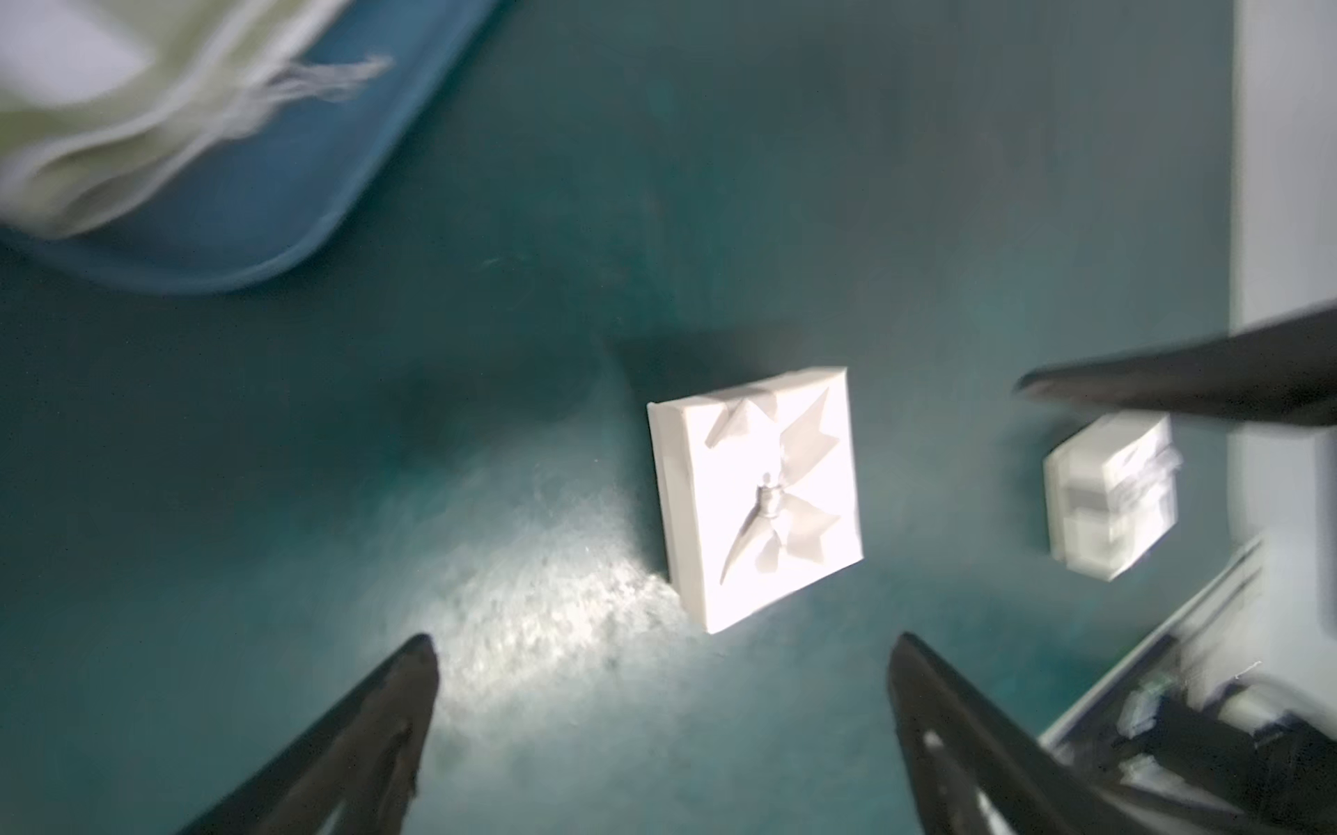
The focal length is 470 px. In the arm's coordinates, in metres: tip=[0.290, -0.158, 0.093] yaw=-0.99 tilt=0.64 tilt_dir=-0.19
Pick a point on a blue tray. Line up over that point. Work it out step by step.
Blue tray: at (262, 198)
Where the gripper would land: (555, 547)
Offset right in the image ≈ -0.079 m
Offset up in the image ≈ 0.101 m
Image right, in the arm's axes = (cos(yaw), sin(yaw)) = (cos(-0.99), sin(-0.99)) = (0.549, -0.836)
Image up, in the arm's axes = (-sin(yaw), cos(yaw)) = (0.836, 0.549)
Move = offset right * image right + offset up * image up = -0.079 * (0.549, -0.836) + 0.101 * (0.836, 0.549) = (0.041, 0.121) m
New position = tip + move = (0.290, -0.158) + (0.041, 0.121) = (0.331, -0.037) m
Length of the move = sqrt(0.041^2 + 0.121^2) = 0.128 m
Already lined up (within 0.02 m)? 0.128 >= 0.02, so no
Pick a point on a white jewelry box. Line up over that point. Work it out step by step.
White jewelry box: at (754, 456)
Where the gripper would land: (555, 547)
Offset right in the image ≈ 0.060 m
Offset up in the image ≈ 0.031 m
Image right, in the arm's axes = (cos(yaw), sin(yaw)) = (cos(-0.99), sin(-0.99)) = (0.549, -0.836)
Image up, in the arm's axes = (-sin(yaw), cos(yaw)) = (0.836, 0.549)
Move = offset right * image right + offset up * image up = 0.060 * (0.549, -0.836) + 0.031 * (0.836, 0.549) = (0.059, -0.033) m
New position = tip + move = (0.290, -0.158) + (0.059, -0.033) = (0.349, -0.191) m
Length of the move = sqrt(0.059^2 + (-0.033)^2) = 0.068 m
Already lined up (within 0.02 m)? 0.068 >= 0.02, so no
